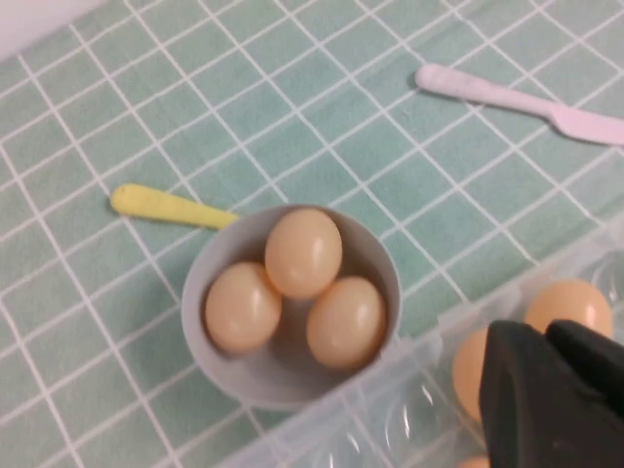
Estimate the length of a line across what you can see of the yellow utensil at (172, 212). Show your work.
Actual span ≈ 2.1 cm
Edge pixels: (170, 223), (176, 195)
Apparent span = √((176 - 170)² + (223 - 195)²) = 29 px
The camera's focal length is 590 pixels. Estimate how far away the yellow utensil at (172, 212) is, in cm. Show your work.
Depth = focal length × actual span / apparent span = 590 × 2.1 / 29 = 42.7 cm
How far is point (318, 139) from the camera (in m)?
0.439
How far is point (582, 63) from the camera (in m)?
0.439
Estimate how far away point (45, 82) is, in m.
0.503
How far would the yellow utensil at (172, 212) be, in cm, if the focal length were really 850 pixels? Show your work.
Depth = focal length × actual span / apparent span = 850 × 2.1 / 29 = 61.6 cm
